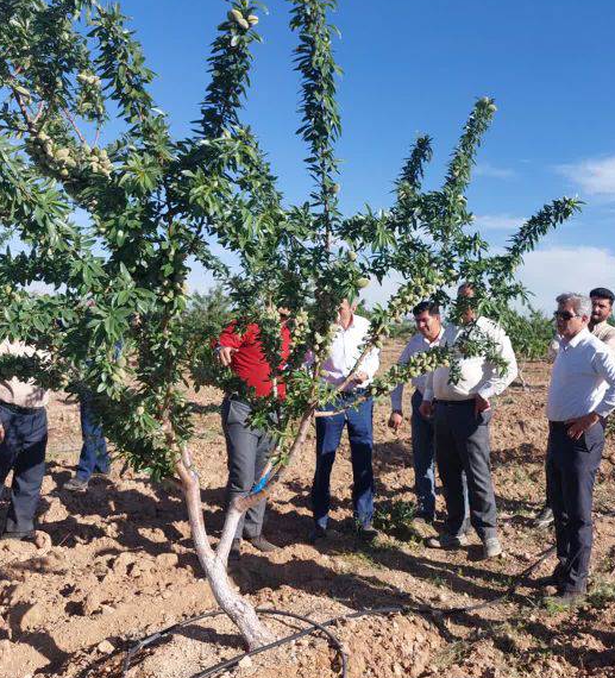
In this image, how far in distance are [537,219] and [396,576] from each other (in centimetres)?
296

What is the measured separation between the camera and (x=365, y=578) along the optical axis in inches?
189

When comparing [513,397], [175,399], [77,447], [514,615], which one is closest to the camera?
[175,399]

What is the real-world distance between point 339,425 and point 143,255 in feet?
10.3

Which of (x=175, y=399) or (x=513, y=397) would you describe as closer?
(x=175, y=399)

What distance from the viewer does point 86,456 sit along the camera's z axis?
6.42m

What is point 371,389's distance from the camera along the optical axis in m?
3.59

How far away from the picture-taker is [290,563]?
5019 mm

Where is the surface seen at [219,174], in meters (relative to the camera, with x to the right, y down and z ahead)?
(-0.37, -0.69, 2.61)

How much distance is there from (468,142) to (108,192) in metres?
2.09

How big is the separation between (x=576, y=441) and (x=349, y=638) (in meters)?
2.05

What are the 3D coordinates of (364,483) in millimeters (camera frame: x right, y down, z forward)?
(505, 1279, 5567)

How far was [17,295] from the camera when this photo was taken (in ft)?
8.36

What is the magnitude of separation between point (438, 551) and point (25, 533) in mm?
3557

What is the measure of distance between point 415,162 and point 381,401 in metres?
1.37

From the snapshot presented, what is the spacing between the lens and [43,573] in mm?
4672

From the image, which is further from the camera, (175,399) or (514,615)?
(514,615)

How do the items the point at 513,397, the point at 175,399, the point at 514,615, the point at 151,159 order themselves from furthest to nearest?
1. the point at 513,397
2. the point at 514,615
3. the point at 175,399
4. the point at 151,159

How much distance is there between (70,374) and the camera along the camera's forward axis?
3.13m

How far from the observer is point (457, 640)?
4.01 metres

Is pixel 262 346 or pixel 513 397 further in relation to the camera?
pixel 513 397

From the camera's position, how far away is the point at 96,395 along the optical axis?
3.15 m

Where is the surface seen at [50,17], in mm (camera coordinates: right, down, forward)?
(-1152, -1443, 2767)
